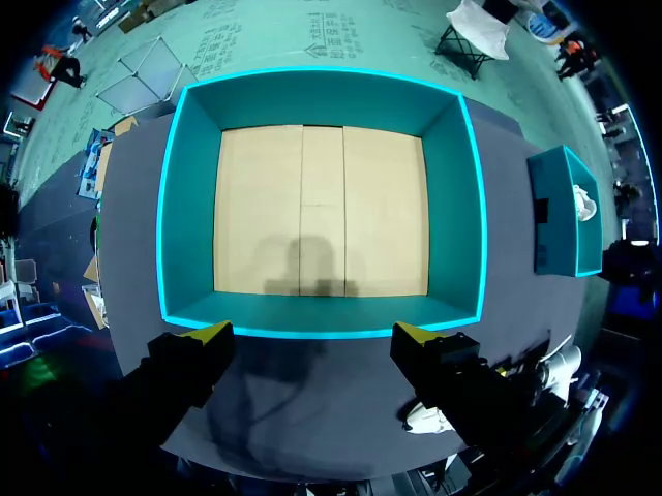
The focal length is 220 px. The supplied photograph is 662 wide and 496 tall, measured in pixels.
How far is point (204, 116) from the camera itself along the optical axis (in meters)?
0.248

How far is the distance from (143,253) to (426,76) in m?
0.770

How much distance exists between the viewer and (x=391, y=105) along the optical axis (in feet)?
0.837

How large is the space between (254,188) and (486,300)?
0.491 meters

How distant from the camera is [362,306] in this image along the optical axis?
284 mm

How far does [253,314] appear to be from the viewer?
0.236 meters

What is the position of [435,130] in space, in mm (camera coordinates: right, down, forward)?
(179, -185, 279)

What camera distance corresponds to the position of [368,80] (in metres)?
0.206

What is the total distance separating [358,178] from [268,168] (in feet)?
0.471

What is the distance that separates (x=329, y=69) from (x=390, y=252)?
277 mm

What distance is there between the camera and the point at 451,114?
0.741ft

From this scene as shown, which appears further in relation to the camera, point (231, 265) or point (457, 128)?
point (231, 265)

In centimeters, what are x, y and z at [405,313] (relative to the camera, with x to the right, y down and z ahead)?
(10.1, 8.1, 24.5)

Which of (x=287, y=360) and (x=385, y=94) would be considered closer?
(x=385, y=94)

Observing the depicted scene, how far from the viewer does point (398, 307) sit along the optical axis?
0.272 metres

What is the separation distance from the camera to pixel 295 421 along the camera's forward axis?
0.342 m

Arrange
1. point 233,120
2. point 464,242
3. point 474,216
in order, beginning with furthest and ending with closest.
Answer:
1. point 233,120
2. point 464,242
3. point 474,216

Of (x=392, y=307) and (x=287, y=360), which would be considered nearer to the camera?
(x=392, y=307)

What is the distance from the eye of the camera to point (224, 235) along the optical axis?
327 mm

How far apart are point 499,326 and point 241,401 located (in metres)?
0.581

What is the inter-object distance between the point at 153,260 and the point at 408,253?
18.11 inches

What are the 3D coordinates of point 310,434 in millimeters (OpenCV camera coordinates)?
(-27, 405, 343)

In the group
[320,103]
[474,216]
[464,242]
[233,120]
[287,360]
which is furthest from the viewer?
[287,360]
